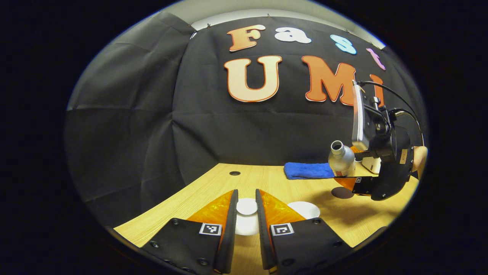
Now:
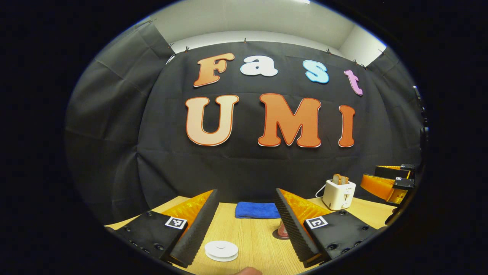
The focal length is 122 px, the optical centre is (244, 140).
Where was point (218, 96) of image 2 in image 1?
[259, 56]
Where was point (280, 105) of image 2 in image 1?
[322, 66]
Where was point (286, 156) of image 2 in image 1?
[332, 112]
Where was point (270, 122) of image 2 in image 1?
[315, 79]
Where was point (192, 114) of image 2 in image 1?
[233, 74]
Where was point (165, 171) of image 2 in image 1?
[205, 135]
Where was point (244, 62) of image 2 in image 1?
[277, 31]
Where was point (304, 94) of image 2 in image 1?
[339, 60]
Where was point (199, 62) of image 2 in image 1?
[229, 33]
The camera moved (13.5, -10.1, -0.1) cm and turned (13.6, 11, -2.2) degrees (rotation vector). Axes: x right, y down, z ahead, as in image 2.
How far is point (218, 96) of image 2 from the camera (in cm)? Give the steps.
Same point in image 1: (259, 56)
Lens distortion: too large to triangulate
Depth by eye ~ 65.0 cm
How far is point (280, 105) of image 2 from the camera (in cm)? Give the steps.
Same point in image 1: (322, 66)
Lens distortion: too large to triangulate
Depth by eye ~ 59.8 cm
